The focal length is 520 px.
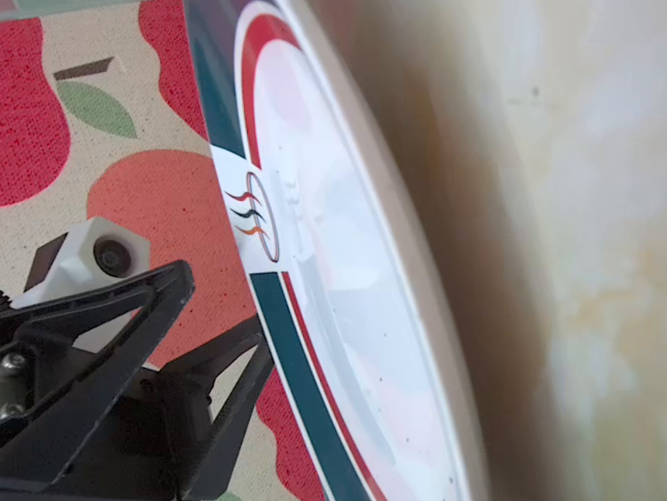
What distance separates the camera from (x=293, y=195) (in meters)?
0.171

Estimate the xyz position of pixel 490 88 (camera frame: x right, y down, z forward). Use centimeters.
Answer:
(2.0, -2.0, 6.5)

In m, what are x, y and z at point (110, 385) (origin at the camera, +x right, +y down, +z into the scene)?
(-0.071, 0.043, 0.204)

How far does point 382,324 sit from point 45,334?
152 millimetres

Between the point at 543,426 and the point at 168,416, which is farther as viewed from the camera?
the point at 168,416

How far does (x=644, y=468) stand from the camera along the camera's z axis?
0.175 ft

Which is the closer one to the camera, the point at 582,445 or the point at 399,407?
the point at 582,445

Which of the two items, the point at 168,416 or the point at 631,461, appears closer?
the point at 631,461

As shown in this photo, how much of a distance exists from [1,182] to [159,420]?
1.065 feet

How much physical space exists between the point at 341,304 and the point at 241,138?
0.066 m

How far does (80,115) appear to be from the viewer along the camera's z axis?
52.7 cm

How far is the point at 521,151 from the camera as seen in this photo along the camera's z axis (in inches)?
2.44

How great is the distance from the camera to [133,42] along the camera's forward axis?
54.4 cm

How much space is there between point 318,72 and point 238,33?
0.272 feet

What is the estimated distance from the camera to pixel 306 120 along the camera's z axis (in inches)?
5.31

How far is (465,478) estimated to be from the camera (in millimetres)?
69

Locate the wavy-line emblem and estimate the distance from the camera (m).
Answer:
(256, 213), 0.212 m

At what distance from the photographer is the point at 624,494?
0.058m
